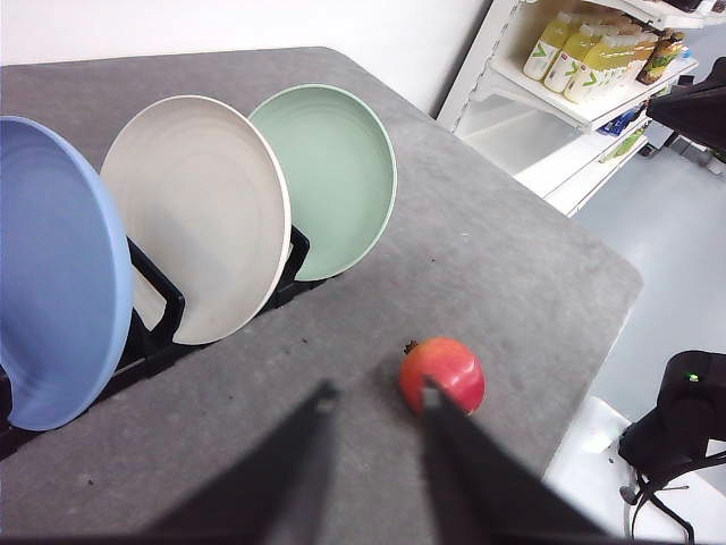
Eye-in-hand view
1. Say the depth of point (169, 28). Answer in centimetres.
80.7 centimetres.
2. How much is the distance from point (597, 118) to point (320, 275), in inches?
52.6 inches.
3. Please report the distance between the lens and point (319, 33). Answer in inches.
42.7 inches.
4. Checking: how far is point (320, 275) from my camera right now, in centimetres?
52.9 centimetres.
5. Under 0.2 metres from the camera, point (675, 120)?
No.
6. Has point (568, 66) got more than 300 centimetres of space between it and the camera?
No.
